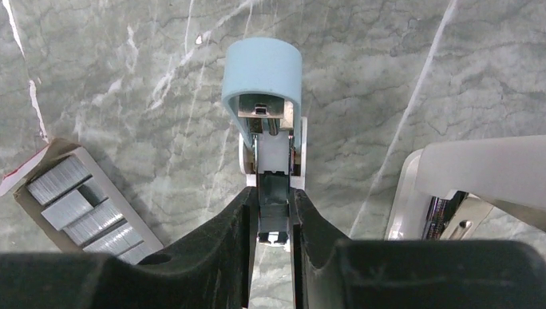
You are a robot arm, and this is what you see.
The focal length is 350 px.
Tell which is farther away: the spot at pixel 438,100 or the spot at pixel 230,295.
the spot at pixel 438,100
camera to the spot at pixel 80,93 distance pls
0.167 m
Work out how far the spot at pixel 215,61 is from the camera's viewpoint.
0.157 m
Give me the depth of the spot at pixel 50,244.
0.194 m
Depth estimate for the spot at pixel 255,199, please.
0.148 m
